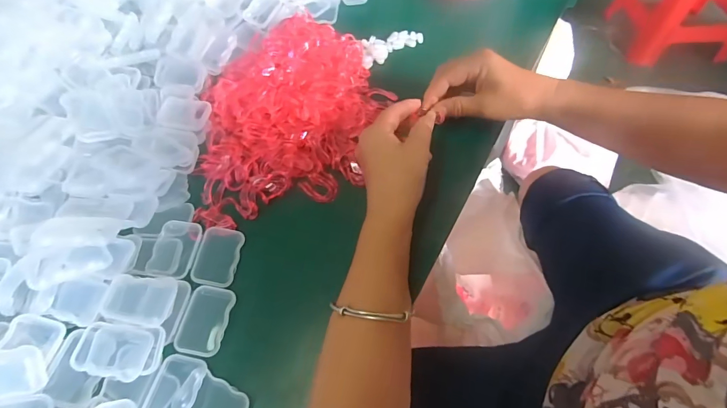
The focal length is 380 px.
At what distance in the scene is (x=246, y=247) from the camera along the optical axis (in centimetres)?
36.4

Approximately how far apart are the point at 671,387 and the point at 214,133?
1.418ft

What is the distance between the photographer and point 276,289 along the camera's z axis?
358mm

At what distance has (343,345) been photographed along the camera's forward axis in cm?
30.0

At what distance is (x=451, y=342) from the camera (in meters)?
0.528

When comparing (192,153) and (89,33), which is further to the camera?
(89,33)

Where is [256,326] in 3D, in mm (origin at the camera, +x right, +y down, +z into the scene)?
(-93, 106, 331)

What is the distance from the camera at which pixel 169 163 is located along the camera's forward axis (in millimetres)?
383

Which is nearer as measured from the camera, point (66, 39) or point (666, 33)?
point (66, 39)

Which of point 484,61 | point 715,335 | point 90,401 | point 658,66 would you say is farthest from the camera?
point 658,66

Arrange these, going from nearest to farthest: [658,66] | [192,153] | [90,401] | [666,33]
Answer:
[90,401], [192,153], [666,33], [658,66]

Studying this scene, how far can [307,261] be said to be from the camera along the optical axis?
1.254 feet

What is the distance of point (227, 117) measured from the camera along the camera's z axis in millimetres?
420

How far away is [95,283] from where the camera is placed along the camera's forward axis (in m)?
0.323

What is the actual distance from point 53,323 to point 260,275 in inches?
6.47

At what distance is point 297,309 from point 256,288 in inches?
1.68

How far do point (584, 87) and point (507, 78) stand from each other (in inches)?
2.83

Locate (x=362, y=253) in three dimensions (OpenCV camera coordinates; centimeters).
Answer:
(-0.1, 3.9, 30.1)

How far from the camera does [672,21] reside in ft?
4.507

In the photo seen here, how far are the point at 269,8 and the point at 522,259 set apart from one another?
1.887 ft

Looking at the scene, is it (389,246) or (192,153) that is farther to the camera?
(192,153)

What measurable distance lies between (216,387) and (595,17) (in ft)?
6.662

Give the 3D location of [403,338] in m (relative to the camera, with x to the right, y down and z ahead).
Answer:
(0.034, 0.114, 0.320)
